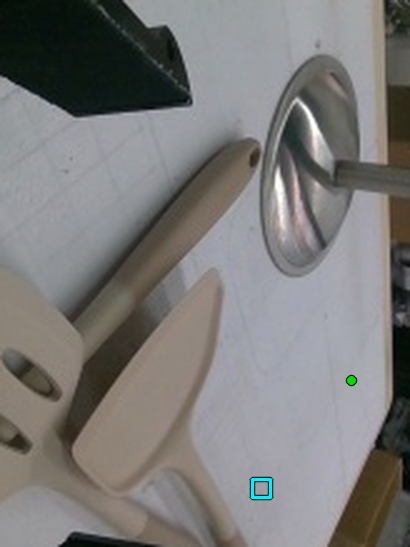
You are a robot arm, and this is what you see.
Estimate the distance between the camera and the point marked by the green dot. Close to 56.0 centimetres.
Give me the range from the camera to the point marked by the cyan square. The point marked by the cyan square sits about 42.9 centimetres away.
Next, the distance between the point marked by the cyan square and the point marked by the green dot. Around 17.8 centimetres, point to point.
